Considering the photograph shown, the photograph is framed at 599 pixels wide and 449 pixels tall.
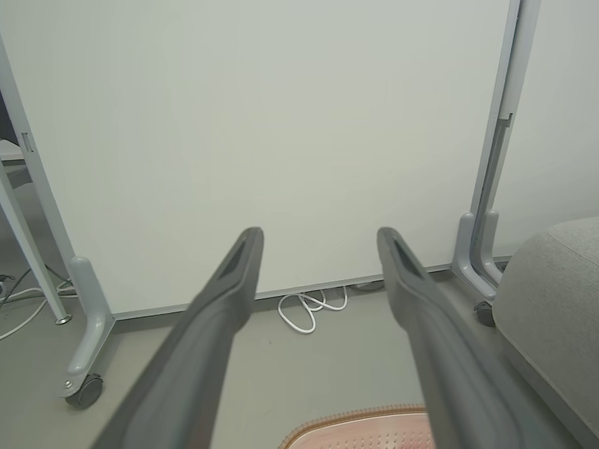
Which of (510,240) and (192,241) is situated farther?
(510,240)

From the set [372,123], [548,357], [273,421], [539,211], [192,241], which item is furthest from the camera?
[539,211]

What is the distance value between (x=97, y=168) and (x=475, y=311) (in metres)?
0.951

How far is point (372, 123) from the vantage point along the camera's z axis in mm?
656

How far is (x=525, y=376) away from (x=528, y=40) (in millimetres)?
722

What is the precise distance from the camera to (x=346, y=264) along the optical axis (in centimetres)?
81.4

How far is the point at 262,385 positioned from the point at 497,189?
0.765 metres

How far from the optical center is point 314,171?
0.689 meters

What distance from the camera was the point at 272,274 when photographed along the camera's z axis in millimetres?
793

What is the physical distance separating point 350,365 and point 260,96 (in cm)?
60.9

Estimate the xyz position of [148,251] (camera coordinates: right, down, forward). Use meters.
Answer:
(-0.338, 0.059, 0.721)

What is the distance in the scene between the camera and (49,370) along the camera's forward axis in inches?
29.17

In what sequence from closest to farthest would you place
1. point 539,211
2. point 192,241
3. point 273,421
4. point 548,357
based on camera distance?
point 548,357 < point 273,421 < point 192,241 < point 539,211

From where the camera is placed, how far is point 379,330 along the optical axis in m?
0.765

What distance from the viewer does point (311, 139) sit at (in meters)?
0.656

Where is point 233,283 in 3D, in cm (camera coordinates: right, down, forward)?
(-1.8, 1.6, 8.5)

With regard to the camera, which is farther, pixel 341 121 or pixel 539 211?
pixel 539 211

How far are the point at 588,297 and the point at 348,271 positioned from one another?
0.514 metres

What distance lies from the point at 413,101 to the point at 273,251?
0.476m

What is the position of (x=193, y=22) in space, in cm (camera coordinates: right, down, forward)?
(-18.8, -35.9, 54.0)

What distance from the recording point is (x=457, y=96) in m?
0.654

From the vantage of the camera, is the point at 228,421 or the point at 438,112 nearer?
the point at 228,421

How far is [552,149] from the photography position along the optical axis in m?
0.744
